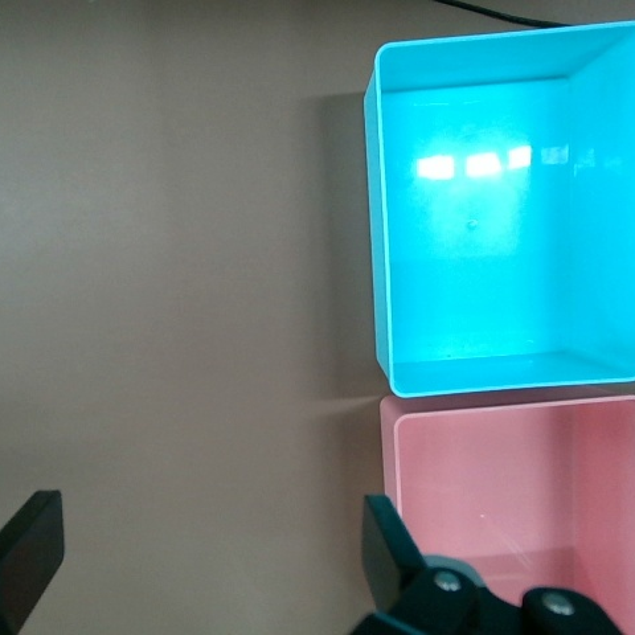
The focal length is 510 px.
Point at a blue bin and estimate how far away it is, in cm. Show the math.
Pixel: (377, 212)
Edge pixels: (506, 33), (524, 387)
Span in pixels = √((524 − 506)² + (387 − 33)²) = 354 px
Actual span ≈ 32.3 cm
Depth = focal length × actual span ÷ span in pixels = 510 × 32.3 ÷ 354 = 46.5 cm
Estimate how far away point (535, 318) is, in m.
0.573
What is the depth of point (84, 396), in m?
0.592
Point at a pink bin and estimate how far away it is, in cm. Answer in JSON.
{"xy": [394, 437], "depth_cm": 49.5}
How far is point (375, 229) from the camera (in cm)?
53.7
